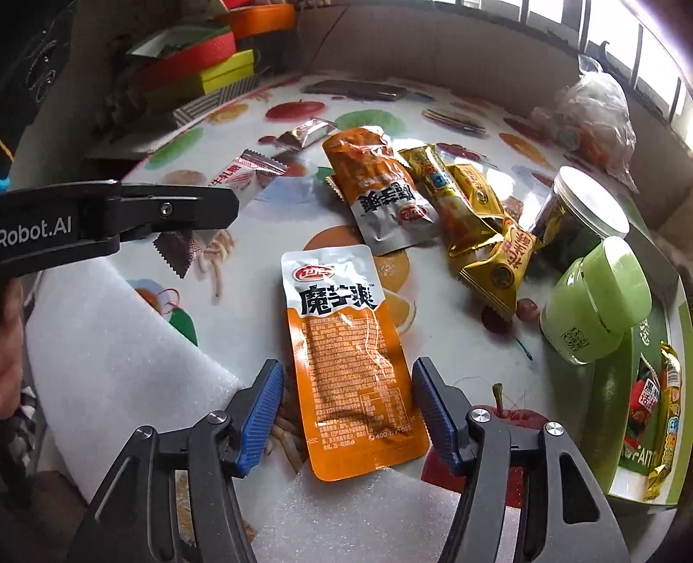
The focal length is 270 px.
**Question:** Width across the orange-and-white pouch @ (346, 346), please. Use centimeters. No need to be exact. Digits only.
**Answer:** 5

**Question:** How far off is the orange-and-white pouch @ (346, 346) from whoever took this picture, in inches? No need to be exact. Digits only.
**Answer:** 5

